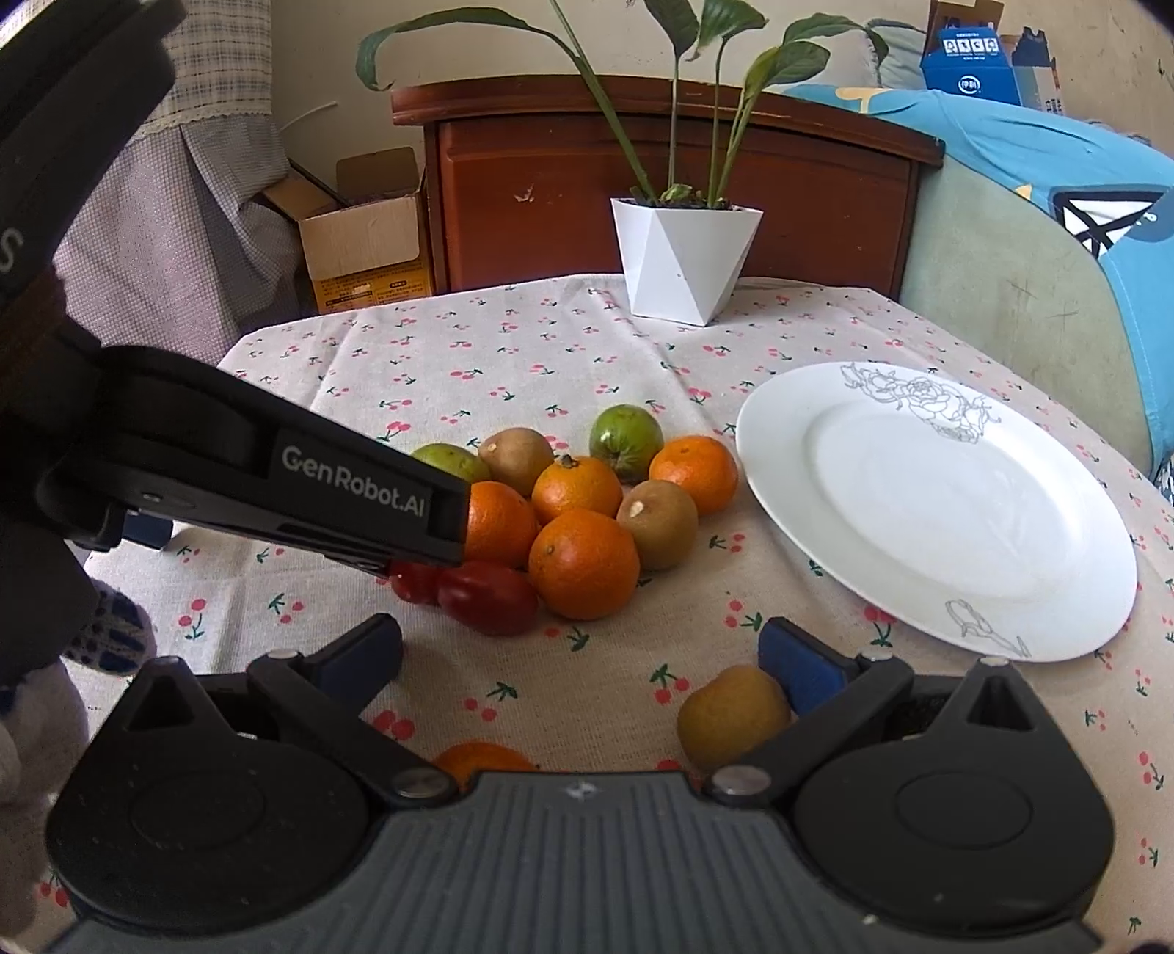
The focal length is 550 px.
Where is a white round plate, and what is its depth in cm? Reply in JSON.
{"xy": [931, 498], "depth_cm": 20.0}
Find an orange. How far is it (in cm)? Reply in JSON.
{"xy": [585, 561], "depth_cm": 15.0}
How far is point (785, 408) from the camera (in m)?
0.243
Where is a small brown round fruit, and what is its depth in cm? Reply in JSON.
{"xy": [658, 511], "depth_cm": 16.8}
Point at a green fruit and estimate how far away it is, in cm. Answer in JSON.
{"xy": [625, 435], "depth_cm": 20.5}
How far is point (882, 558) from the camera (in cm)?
16.8
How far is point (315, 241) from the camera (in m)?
0.465
